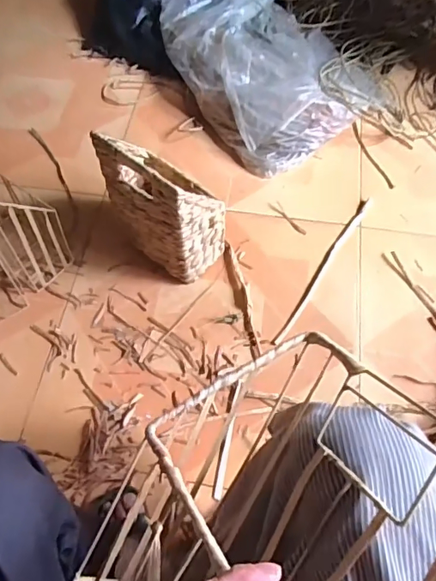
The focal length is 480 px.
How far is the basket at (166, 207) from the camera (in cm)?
93.1
